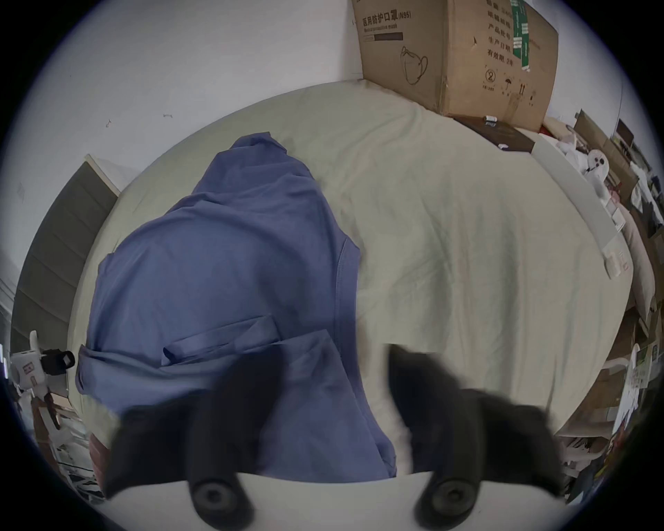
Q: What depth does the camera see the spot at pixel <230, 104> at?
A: 24.1 in.
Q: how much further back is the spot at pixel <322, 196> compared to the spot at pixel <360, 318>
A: 2.1 in.
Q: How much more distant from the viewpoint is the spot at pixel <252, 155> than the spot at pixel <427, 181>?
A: 1.9 in.
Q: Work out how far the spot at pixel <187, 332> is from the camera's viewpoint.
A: 6.4 in.
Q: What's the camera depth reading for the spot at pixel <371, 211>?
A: 8.2 in.
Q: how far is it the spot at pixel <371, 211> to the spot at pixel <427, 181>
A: 3.7 in.
